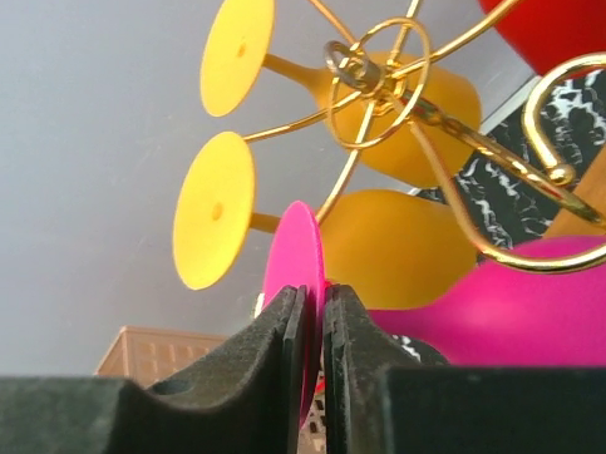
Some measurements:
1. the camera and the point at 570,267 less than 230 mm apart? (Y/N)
Y.
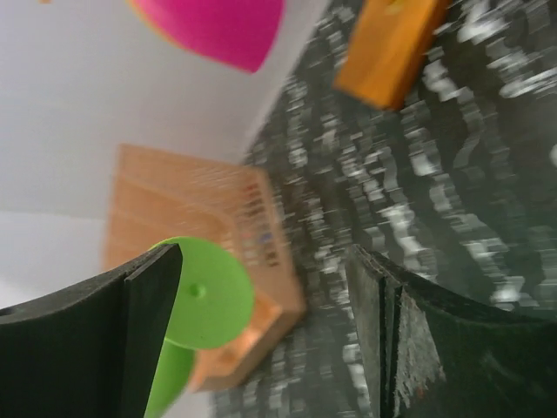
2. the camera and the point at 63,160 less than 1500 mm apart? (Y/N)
Y.
